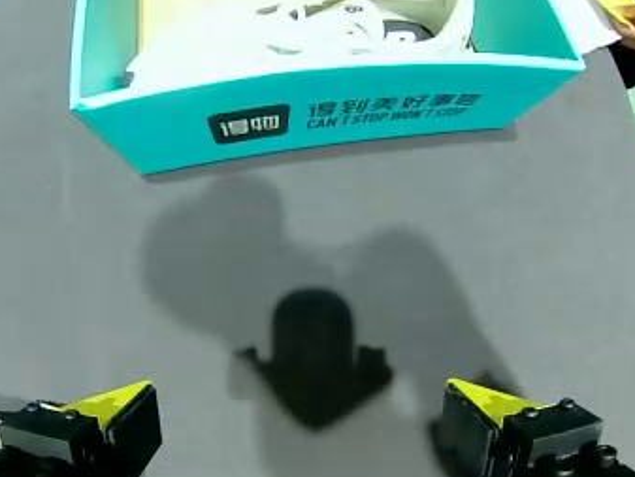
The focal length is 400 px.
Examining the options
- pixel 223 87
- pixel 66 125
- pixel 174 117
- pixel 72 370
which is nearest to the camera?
pixel 223 87

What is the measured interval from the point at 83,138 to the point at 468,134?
14.89 inches

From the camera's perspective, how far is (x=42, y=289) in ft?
1.01

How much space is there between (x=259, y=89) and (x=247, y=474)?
31.1 cm

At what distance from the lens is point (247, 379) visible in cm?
32.0

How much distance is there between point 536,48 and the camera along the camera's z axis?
286mm

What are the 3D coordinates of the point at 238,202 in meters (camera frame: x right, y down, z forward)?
(-0.068, -0.031, 0.339)

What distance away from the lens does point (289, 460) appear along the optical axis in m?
0.31

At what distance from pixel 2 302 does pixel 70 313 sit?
86 millimetres

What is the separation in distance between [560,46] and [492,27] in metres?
0.10

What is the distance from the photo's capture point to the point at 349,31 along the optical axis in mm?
260

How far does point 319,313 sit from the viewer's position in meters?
0.33

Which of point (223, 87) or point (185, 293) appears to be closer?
point (223, 87)

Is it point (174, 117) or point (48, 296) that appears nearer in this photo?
point (174, 117)

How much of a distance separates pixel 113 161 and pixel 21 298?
16.3 cm

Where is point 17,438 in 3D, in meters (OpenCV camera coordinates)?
(-0.061, 0.041, 0.057)

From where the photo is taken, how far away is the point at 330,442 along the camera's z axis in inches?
12.57

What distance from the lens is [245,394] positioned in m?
0.32

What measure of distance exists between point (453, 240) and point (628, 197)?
0.916ft

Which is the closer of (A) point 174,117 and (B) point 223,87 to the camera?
(B) point 223,87

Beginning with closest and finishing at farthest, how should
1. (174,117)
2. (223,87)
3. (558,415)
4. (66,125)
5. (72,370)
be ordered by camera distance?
(558,415) < (223,87) < (174,117) < (72,370) < (66,125)

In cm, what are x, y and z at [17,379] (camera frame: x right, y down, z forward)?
(-29.2, 13.8, 29.2)

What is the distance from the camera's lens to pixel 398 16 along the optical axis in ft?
1.03
